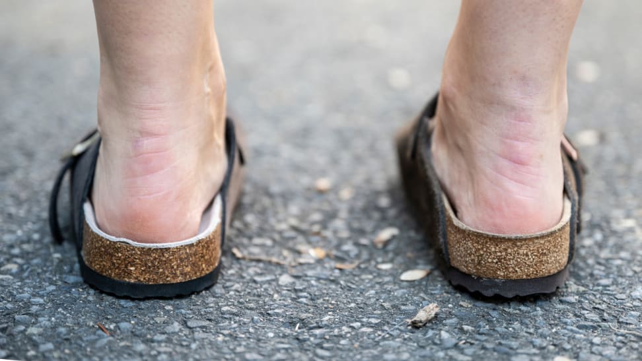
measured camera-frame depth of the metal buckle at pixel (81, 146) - 52 cm.
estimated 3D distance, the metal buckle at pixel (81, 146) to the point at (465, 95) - 20 cm.
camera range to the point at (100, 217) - 49 cm.
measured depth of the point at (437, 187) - 52 cm.
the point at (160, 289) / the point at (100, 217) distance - 5 cm.
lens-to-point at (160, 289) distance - 49 cm.
